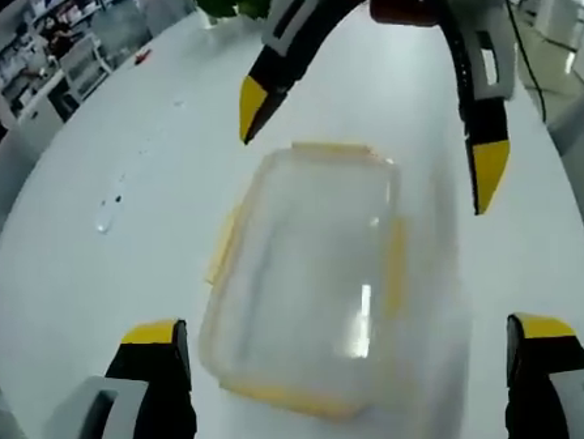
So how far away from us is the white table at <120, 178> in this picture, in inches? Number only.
14.7
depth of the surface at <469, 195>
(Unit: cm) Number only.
23.2
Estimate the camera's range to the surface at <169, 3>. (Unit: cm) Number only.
100.0
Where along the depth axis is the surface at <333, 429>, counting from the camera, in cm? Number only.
16.2
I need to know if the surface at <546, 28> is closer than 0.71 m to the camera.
no
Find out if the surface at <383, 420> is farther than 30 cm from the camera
no
